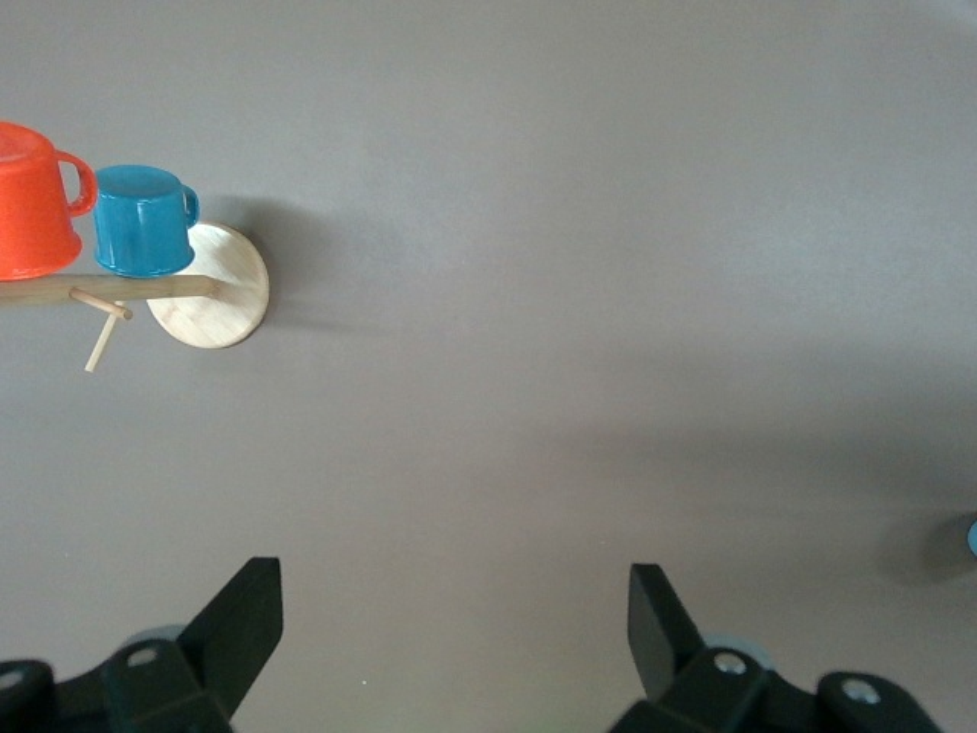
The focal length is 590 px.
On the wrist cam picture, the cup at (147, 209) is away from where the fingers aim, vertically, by 16 centimetres up.
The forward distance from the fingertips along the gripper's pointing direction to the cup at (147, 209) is 31 centimetres.
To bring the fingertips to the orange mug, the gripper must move 26 centimetres to the left, 12 centimetres up and 19 centimetres forward.
